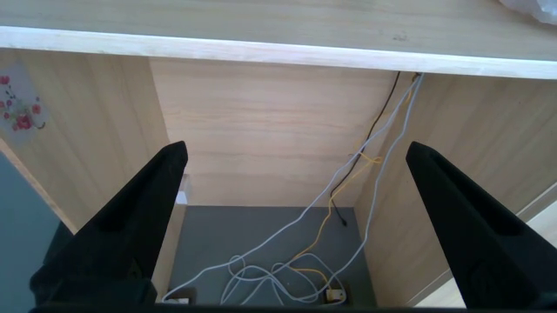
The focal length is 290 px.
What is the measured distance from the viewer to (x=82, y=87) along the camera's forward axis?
0.443 metres

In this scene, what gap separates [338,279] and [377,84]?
0.694 m

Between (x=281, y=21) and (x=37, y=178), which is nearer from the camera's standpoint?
(x=281, y=21)

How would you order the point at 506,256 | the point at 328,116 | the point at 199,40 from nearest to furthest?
the point at 506,256, the point at 199,40, the point at 328,116

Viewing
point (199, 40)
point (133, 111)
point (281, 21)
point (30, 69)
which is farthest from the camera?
point (133, 111)

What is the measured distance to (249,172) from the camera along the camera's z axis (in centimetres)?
106.6

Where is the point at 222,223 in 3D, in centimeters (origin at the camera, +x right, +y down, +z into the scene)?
(-23.1, 23.6, 116.0)

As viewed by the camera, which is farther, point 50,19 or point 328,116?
point 328,116

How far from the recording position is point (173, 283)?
1.017m

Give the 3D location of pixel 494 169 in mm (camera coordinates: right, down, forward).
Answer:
(412, 10, 565)

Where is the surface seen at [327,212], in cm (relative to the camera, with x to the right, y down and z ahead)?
(19.8, 20.3, 123.1)

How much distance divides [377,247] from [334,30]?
93.0cm

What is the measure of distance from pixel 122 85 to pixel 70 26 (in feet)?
1.356

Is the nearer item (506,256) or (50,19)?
(506,256)

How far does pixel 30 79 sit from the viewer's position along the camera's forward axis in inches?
13.18

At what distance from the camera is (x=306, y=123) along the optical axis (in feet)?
3.019

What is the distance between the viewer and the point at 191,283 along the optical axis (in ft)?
3.339

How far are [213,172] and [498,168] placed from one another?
0.818 m

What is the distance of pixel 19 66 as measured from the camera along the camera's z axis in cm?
31.9

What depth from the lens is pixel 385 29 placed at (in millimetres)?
272

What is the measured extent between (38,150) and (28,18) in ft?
0.638

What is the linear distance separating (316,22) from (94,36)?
183 mm

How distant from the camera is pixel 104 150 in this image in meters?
0.511
